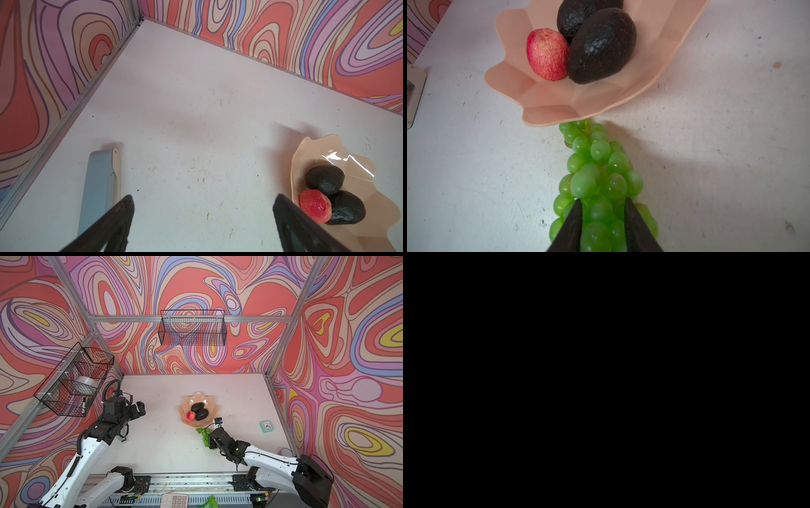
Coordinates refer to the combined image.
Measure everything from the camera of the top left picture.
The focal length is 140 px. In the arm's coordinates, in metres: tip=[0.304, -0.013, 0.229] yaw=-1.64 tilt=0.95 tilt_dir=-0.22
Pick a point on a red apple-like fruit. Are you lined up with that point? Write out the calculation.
Red apple-like fruit: pixel (315, 206)
Spot straight below the gripper: (178, 201)
Error right in the picture ≈ 0.272 m
Error up in the picture ≈ -0.010 m
Picture right, in the arm's axes = (cos(yaw), sin(yaw)) = (cos(-1.64), sin(-1.64)) = (-0.069, -0.998)
Picture up, in the arm's axes = (-sin(yaw), cos(yaw)) = (0.998, -0.069)
Move = error right × picture right + error up × picture up = 0.272 × (-0.069, -0.998) + (-0.010) × (0.998, -0.069) = (-0.029, -0.271) m
New position = tip + move = (0.304, -0.013) + (-0.029, -0.271) = (0.275, -0.284) m
Distance to move = √((-0.029)² + (-0.271)²) = 0.273 m
Lined up (within 0.02 m)? 0.273 ≥ 0.02, so no
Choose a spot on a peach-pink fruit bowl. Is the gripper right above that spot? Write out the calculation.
Peach-pink fruit bowl: pixel (306, 150)
Spot straight below the gripper: (178, 201)
Error right in the picture ≈ 0.308 m
Error up in the picture ≈ 0.105 m
Picture right, in the arm's axes = (cos(yaw), sin(yaw)) = (cos(-1.64), sin(-1.64)) = (-0.069, -0.998)
Picture up, in the arm's axes = (-sin(yaw), cos(yaw)) = (0.998, -0.069)
Move = error right × picture right + error up × picture up = 0.308 × (-0.069, -0.998) + 0.105 × (0.998, -0.069) = (0.084, -0.315) m
New position = tip + move = (0.304, -0.013) + (0.084, -0.315) = (0.388, -0.328) m
Distance to move = √(0.084² + (-0.315)²) = 0.326 m
Lined up (within 0.02 m)? 0.326 ≥ 0.02, so no
